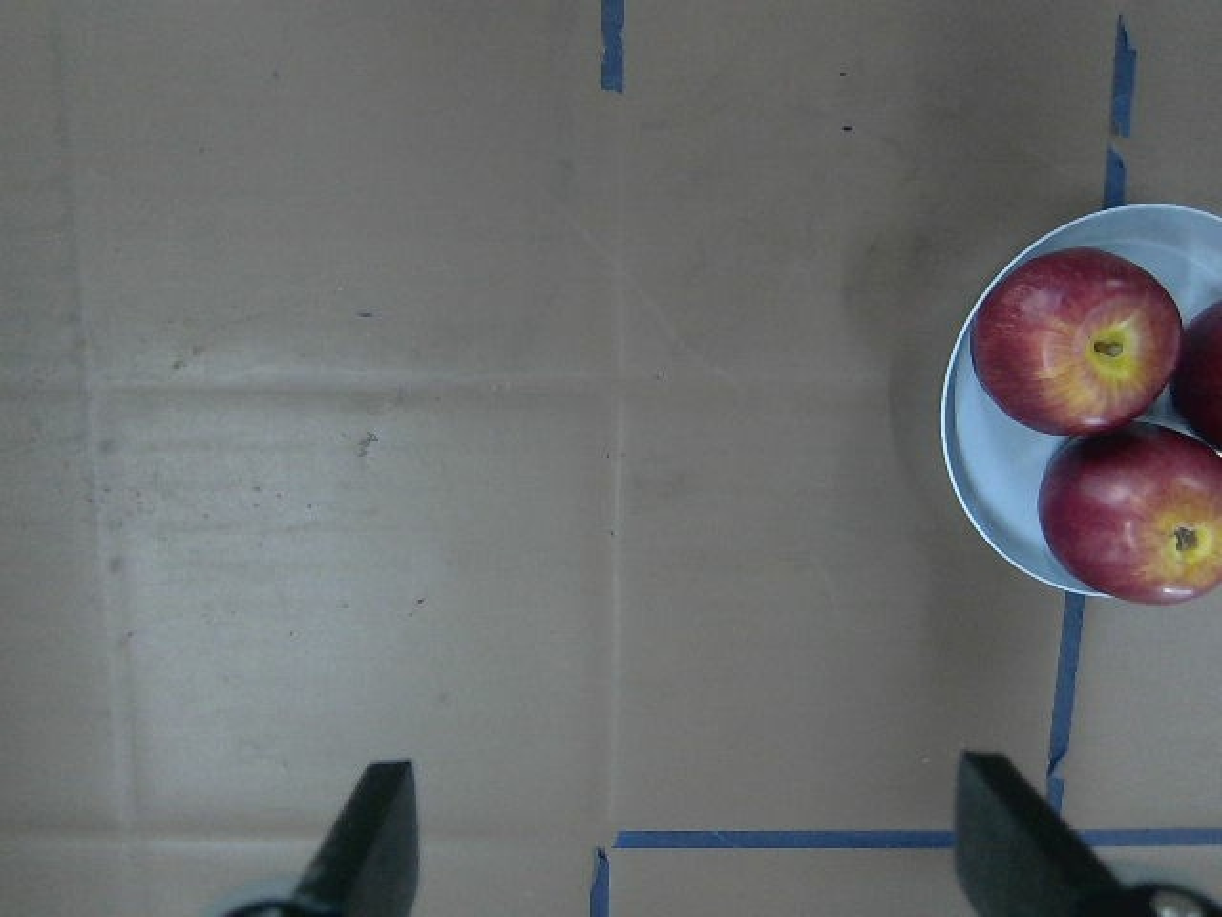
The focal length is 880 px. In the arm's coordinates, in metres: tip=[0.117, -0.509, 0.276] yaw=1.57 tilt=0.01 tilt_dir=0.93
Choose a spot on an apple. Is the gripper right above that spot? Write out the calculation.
Apple: at (1075, 335)
Spot straight below the gripper: (636, 522)
Gap right in the image ≈ 0.174 m
Gap up in the image ≈ 0.086 m
Image right, in the arm's axes = (cos(yaw), sin(yaw)) = (cos(1.57), sin(1.57)) = (0.001, 1.000)
Image up, in the arm's axes = (-sin(yaw), cos(yaw)) = (-1.000, 0.001)
Move = gap right · image right + gap up · image up = 0.174 · (0.001, 1.000) + 0.086 · (-1.000, 0.001) = (-0.086, 0.174) m
Target = tip + move = (0.117, -0.509) + (-0.086, 0.174) = (0.031, -0.335) m
Distance to move = √((-0.086)² + 0.174²) = 0.194 m
Lined up (within 0.02 m)? 0.194 ≥ 0.02, so no
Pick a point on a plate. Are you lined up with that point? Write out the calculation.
Plate: at (995, 457)
Spot straight below the gripper: (636, 522)
Gap right in the image ≈ 0.171 m
Gap up in the image ≈ 0.030 m
Image right, in the arm's axes = (cos(yaw), sin(yaw)) = (cos(1.57), sin(1.57)) = (0.001, 1.000)
Image up, in the arm's axes = (-sin(yaw), cos(yaw)) = (-1.000, 0.001)
Move = gap right · image right + gap up · image up = 0.171 · (0.001, 1.000) + 0.030 · (-1.000, 0.001) = (-0.030, 0.171) m
Target = tip + move = (0.117, -0.509) + (-0.030, 0.171) = (0.087, -0.338) m
Distance to move = √((-0.030)² + 0.171²) = 0.174 m
Lined up (within 0.02 m)? 0.174 ≥ 0.02, so no
